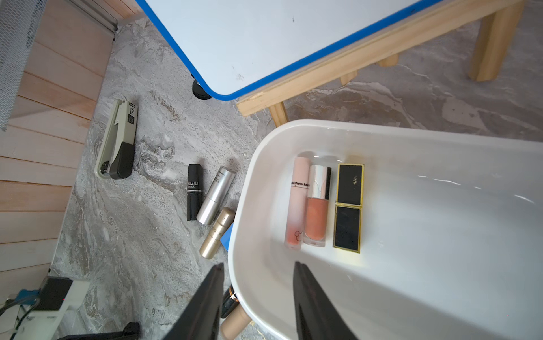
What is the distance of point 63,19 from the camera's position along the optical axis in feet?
1.547

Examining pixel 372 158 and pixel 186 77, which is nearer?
pixel 372 158

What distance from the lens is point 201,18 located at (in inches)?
5.47

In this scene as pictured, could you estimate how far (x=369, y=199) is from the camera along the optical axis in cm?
18.7

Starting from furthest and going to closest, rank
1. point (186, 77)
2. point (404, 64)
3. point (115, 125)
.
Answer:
point (115, 125), point (186, 77), point (404, 64)

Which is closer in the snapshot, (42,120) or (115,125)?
(115,125)

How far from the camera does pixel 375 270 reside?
6.91 inches

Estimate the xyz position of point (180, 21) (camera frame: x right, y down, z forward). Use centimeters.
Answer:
(-5.9, -10.0, 13.9)

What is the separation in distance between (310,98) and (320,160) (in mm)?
77

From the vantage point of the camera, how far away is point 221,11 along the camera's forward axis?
0.443ft

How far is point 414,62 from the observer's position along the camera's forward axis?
19.4 cm

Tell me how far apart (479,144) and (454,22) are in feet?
0.235

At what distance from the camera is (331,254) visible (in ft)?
0.636

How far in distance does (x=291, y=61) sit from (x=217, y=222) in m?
0.190

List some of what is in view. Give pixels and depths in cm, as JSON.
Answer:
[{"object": "white storage box", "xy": [246, 192], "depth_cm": 17.8}, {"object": "pink tube", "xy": [297, 205], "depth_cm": 19.9}]

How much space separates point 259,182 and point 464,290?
18.3cm

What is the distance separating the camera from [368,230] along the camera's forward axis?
0.183 m

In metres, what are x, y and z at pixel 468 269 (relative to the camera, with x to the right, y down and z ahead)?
(0.164, 0.074, 0.149)
